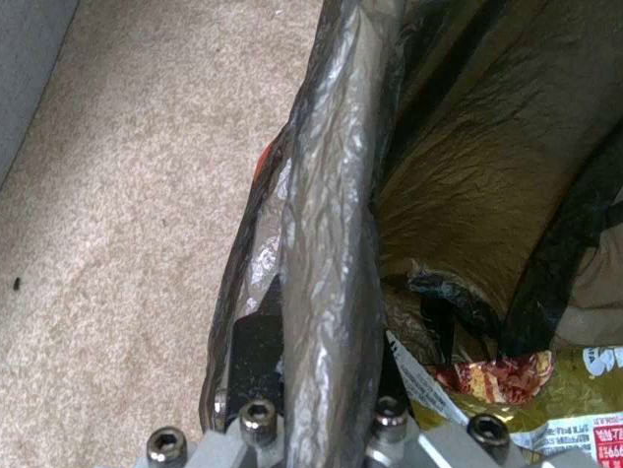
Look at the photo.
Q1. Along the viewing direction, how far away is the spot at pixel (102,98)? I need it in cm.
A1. 64.0

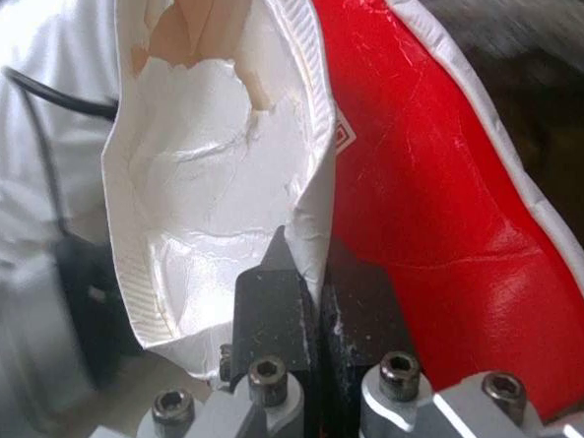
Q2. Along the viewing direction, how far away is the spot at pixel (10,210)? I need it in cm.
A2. 66.5

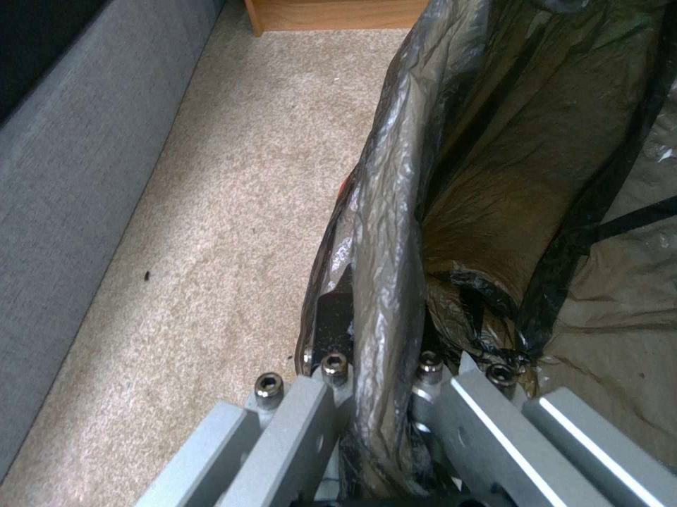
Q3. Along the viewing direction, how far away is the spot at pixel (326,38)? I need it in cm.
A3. 72.2

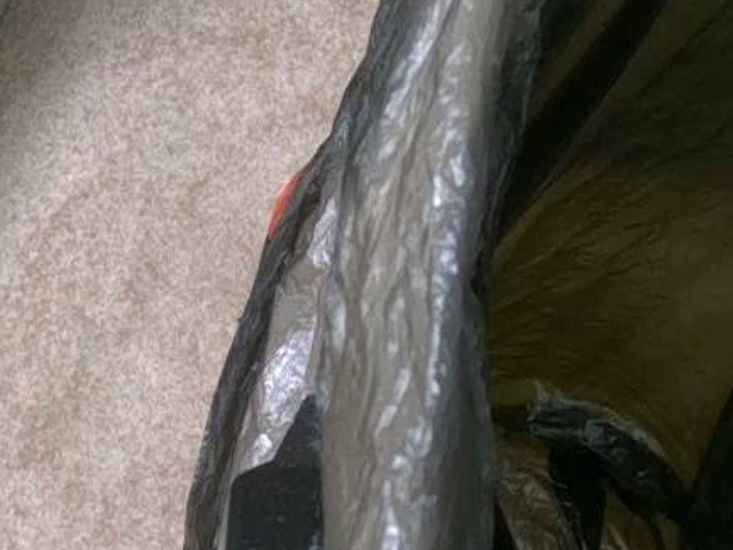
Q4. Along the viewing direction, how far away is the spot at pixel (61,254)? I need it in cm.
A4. 70.4

